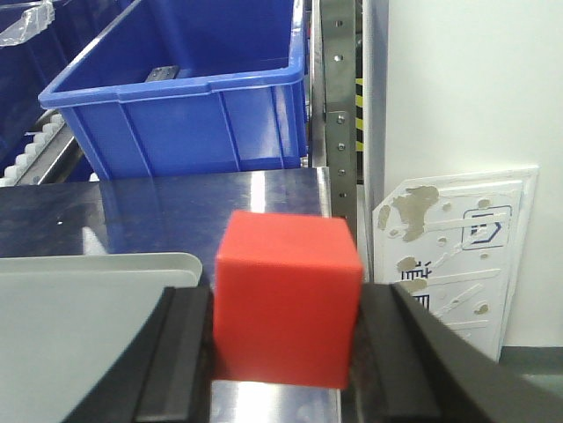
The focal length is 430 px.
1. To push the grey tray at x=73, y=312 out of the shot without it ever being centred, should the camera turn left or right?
right
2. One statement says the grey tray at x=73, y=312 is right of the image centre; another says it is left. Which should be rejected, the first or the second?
the first
